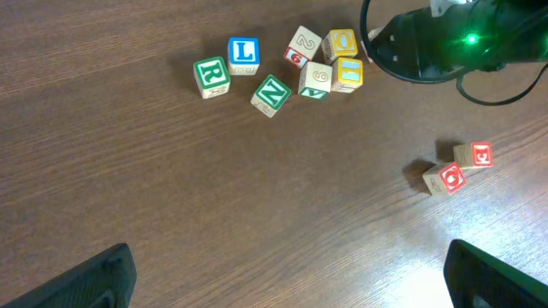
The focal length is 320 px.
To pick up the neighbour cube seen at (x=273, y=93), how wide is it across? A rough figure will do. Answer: 3 centimeters
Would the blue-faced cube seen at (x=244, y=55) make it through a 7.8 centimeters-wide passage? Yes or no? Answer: yes
